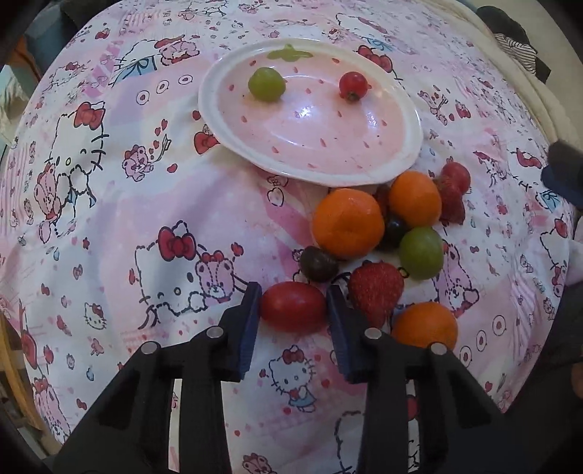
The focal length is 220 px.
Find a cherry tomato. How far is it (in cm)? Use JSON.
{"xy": [352, 86], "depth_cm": 17.5}
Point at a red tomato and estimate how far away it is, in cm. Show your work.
Pixel: (292, 307)
Edges: (290, 333), (298, 281)
Span in the image = √((298 − 290)² + (333 − 281)²) = 53 px
True span ≈ 2.7 cm
Distance = focal length × true span / span in the image = 220 × 2.7 / 53 = 11.2 cm
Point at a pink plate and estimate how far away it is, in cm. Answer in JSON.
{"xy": [412, 152], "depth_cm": 15.5}
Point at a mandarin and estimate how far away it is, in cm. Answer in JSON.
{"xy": [424, 324], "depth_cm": 9.3}
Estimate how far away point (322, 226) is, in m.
0.12
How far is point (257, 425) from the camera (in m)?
0.08
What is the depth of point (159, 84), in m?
0.15
